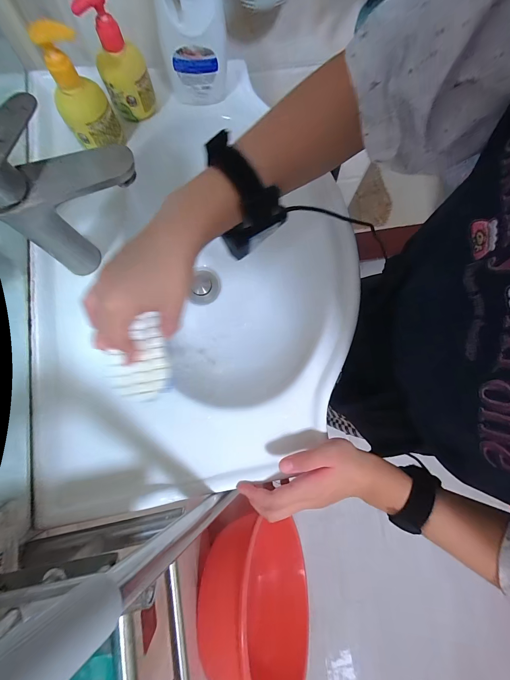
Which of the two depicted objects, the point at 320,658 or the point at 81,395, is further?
the point at 320,658

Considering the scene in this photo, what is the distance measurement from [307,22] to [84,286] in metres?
0.528

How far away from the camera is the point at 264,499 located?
28.9cm

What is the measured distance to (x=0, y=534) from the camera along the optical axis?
248mm

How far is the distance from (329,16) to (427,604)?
2.200 m

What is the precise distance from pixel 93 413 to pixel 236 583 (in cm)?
85.6

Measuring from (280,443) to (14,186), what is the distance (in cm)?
34.9

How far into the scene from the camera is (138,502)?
0.967 feet

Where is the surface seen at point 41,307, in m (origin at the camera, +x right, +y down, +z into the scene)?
(-0.251, -0.038, 0.332)

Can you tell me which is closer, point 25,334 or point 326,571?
point 25,334

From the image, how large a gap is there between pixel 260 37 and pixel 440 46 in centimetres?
41.7

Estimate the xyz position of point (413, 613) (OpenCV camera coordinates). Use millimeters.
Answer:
(783, 1350, 1398)

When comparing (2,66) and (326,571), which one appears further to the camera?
(326,571)

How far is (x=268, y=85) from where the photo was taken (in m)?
0.529

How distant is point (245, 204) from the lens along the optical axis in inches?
9.17

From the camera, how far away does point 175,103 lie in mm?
414

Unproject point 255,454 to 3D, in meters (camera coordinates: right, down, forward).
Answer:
(0.001, 0.130, 0.323)

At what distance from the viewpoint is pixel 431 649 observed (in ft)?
4.297

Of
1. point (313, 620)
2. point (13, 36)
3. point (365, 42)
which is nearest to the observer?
point (365, 42)

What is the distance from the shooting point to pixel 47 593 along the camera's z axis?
18.7 cm

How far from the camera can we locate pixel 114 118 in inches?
14.25

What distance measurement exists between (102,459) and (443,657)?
1.938 metres

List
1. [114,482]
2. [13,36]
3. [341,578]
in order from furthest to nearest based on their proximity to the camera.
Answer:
1. [341,578]
2. [13,36]
3. [114,482]
